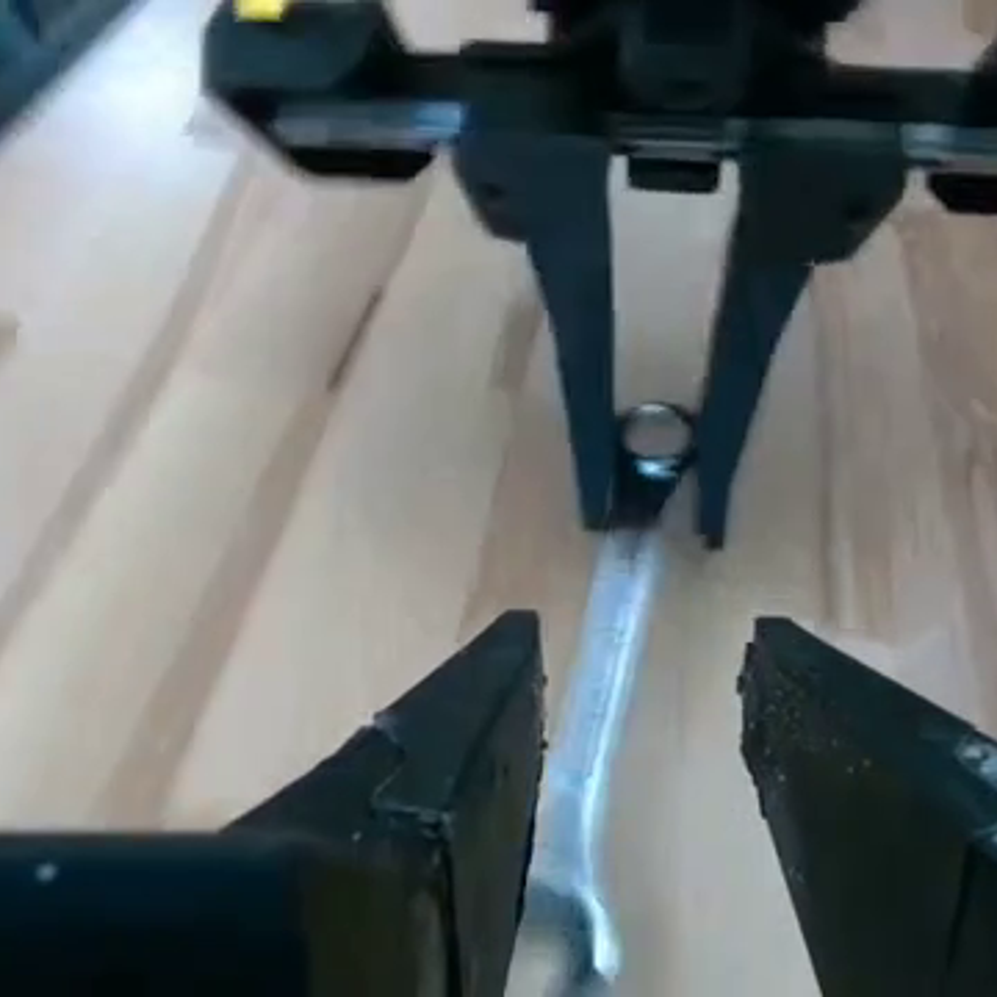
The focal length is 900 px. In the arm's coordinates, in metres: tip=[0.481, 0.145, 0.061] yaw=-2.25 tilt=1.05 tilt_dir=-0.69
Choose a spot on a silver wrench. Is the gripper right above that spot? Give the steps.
Silver wrench: pixel (569, 918)
Going straight down, the gripper lands at: (609, 838)
Gap right in the picture ≈ -0.008 m
Gap up in the picture ≈ -0.013 m
Picture right, in the arm's axes = (cos(yaw), sin(yaw)) = (cos(-2.25), sin(-2.25)) = (-0.628, -0.778)
Picture up, in the arm's axes = (-sin(yaw), cos(yaw)) = (0.778, -0.628)
Move = gap right × picture right + gap up × picture up = -0.008 × (-0.628, -0.778) + (-0.013) × (0.778, -0.628) = (-0.005, 0.014) m
Target = tip + move = (0.481, 0.145) + (-0.005, 0.014) = (0.476, 0.159) m
Length of the move = √((-0.005)² + 0.014²) = 0.015 m
Lined up (within 0.02 m)? 0.015 < 0.02, so yes
